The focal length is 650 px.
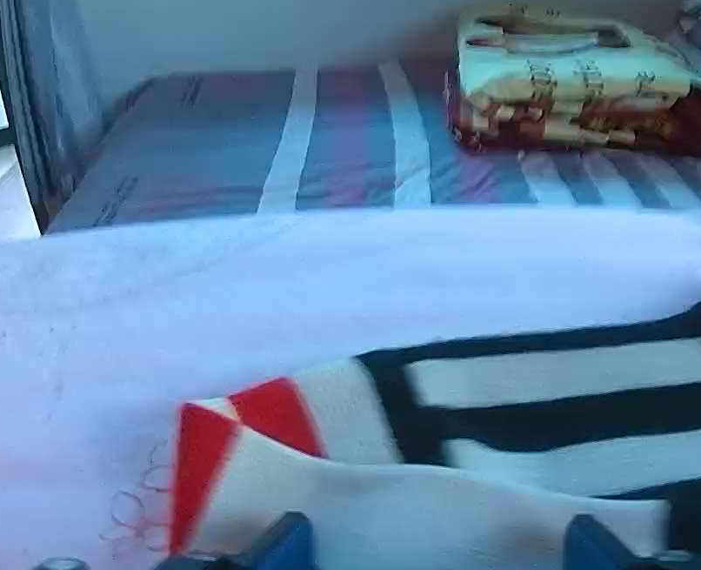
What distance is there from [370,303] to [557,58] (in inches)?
38.67

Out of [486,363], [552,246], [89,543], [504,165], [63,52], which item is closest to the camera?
[89,543]

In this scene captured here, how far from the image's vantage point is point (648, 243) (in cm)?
26.3

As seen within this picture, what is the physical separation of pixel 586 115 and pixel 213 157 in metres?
0.63

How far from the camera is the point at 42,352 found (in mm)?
230

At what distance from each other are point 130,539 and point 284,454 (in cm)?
5.0

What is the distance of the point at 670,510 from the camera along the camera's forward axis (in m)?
0.14

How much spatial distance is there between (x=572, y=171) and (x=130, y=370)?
2.876 ft

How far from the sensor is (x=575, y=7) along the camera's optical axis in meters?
1.47

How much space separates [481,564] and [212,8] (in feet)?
5.17

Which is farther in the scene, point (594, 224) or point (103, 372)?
point (594, 224)

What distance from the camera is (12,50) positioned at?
1339 millimetres

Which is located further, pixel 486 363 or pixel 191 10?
pixel 191 10

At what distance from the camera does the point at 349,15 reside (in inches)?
58.67

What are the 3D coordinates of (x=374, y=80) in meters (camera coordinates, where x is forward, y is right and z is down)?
(1.399, 0.043, -0.457)

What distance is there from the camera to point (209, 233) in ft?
0.96

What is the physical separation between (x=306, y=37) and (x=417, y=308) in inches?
56.24

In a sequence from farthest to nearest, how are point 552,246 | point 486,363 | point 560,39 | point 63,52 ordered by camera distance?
1. point 63,52
2. point 560,39
3. point 552,246
4. point 486,363

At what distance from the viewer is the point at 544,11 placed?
4.542 feet

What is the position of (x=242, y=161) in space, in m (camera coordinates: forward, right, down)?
(1.070, -0.184, -0.209)

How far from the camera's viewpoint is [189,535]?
141mm

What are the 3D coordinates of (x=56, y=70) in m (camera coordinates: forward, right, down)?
(1.390, -0.715, -0.528)
